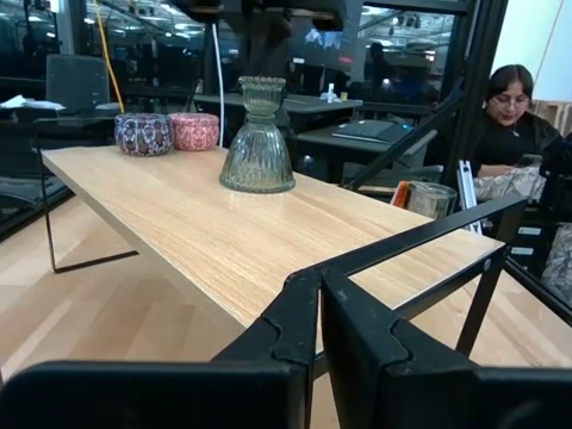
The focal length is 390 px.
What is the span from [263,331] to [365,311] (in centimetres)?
2.2

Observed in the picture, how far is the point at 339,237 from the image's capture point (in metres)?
0.24

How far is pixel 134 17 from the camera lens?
10.798ft

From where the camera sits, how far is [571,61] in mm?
3394

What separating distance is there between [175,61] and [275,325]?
3742mm

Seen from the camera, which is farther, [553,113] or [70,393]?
[553,113]

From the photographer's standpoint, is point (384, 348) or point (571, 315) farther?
point (571, 315)

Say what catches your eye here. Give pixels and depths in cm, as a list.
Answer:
- blue puck [143, 132]: 40.4 cm
- raised wooden shelf [252, 227]: 25.1 cm

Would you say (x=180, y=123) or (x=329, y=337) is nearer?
(x=329, y=337)

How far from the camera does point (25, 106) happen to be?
1.98 metres

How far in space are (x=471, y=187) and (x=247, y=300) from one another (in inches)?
26.12

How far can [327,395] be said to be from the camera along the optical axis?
32.2 cm

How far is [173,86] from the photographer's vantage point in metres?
3.45

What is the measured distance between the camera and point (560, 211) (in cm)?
79.8

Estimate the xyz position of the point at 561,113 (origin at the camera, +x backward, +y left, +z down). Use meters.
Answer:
(-3.521, -2.509, -0.915)

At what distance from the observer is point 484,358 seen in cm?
37.1

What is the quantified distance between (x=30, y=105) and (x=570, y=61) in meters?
4.17

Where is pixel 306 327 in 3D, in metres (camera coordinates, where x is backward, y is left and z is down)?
(-0.070, -0.004, 0.021)
